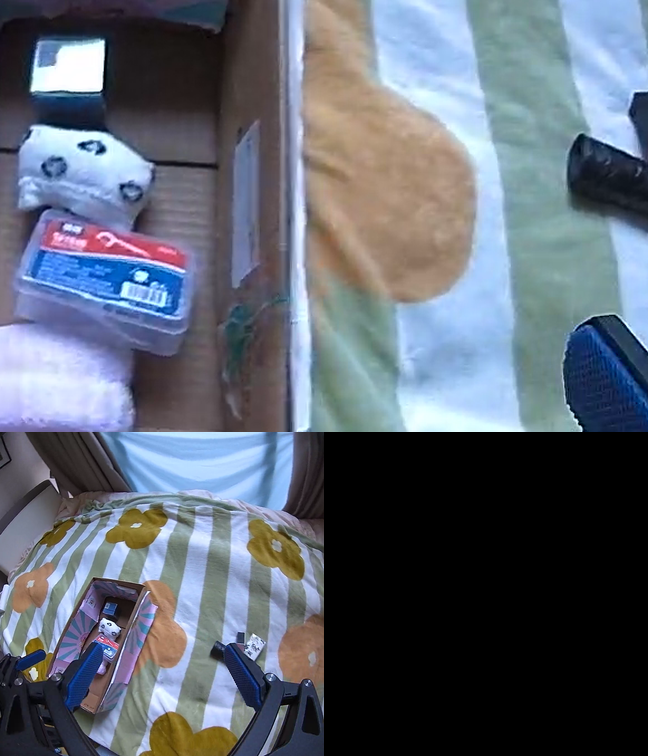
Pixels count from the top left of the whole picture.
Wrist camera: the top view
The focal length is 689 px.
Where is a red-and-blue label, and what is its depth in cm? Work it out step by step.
Pixel: (105, 283)
Opposite edges: (35, 252), (183, 286)
Apparent size = √((183 − 35)² + (286 − 252)²) = 152 px
Actual size ≈ 6.9 cm
Distance = focal length × actual size / apparent size = 689 × 6.9 / 152 = 31.3 cm
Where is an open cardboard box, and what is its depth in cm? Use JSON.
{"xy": [261, 221], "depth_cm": 26.9}
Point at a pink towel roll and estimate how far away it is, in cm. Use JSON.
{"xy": [55, 406], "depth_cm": 26.4}
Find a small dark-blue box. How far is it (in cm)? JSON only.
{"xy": [67, 68], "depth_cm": 33.9}
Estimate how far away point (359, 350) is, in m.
0.336
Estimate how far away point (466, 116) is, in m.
0.407
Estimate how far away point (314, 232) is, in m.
0.358
